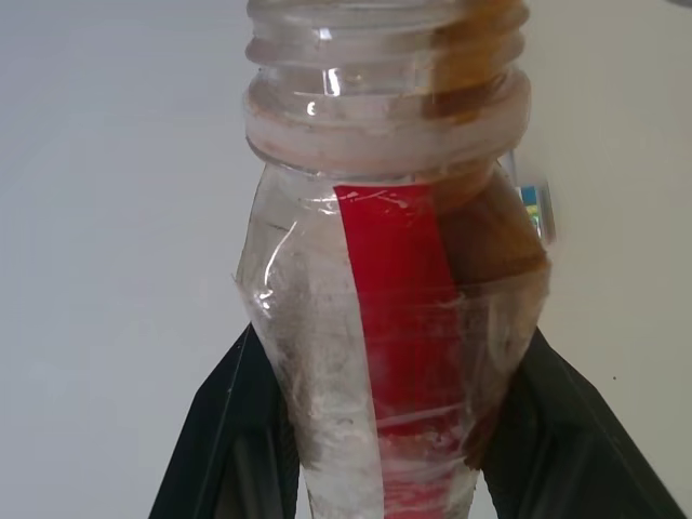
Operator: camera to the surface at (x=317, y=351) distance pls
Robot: That's 64 mm.
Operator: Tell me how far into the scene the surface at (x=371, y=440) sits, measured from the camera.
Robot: That's 67 mm.
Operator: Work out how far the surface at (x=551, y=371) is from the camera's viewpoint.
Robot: It's roughly 67 mm from the lens.
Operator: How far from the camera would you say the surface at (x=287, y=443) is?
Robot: It's roughly 68 mm from the lens.
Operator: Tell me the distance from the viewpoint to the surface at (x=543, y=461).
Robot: 63 mm.
